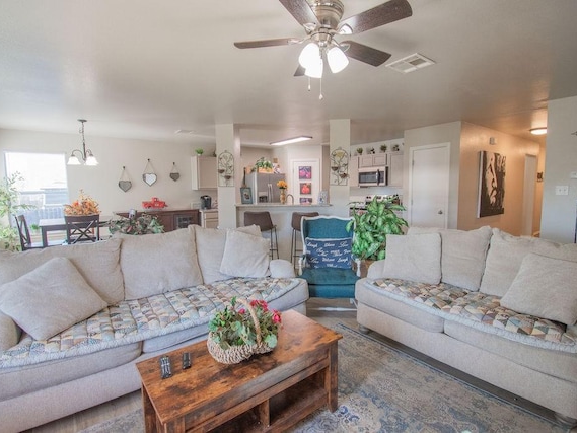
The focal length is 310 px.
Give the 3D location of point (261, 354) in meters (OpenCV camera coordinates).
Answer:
(-0.15, 0.73, 1.62)

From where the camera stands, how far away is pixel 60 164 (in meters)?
5.83

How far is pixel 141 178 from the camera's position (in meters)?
6.69

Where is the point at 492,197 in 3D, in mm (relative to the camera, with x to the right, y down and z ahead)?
(3796, -360, 5736)

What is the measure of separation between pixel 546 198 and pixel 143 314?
4.84 m

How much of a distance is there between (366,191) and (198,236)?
17.2ft

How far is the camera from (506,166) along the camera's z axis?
20.1 ft

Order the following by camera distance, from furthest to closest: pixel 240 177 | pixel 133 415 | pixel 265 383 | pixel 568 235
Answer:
pixel 240 177 > pixel 568 235 > pixel 133 415 > pixel 265 383

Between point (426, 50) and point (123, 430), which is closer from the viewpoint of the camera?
point (123, 430)

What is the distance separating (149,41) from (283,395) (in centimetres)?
254

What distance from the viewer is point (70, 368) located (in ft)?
5.65

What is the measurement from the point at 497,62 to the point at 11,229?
6.61m

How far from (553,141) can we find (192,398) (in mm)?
4903

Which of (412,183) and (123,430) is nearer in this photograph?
(123,430)

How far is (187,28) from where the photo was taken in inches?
80.8

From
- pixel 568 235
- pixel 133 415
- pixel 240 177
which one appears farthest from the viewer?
pixel 240 177

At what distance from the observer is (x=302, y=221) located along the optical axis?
3.63 metres

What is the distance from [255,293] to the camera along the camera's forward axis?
2.53 metres

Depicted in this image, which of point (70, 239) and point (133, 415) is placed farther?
point (70, 239)

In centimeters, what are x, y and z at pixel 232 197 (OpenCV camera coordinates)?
(-94, -32, 514)

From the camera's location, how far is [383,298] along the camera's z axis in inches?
102

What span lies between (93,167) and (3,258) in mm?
4589

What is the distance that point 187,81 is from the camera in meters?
3.05
